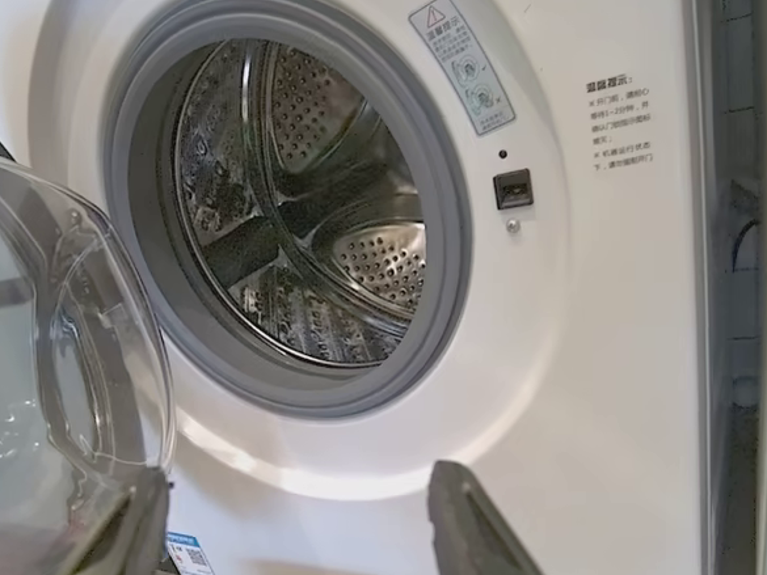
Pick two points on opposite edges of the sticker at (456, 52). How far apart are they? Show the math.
Real size ≈ 8.3 cm
Edge pixels: (428, 4), (501, 127)
Apparent size = √((501 − 428)² + (127 − 4)²) = 143 px
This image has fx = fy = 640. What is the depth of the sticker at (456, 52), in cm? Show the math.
Depth = focal length × real size / apparent size = 640 × 8.3 / 143 = 37.1 cm
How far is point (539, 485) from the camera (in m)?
0.488
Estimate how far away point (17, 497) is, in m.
0.302
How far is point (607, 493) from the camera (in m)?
0.462
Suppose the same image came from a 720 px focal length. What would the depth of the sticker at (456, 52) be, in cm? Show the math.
Depth = focal length × real size / apparent size = 720 × 8.3 / 143 = 41.8 cm
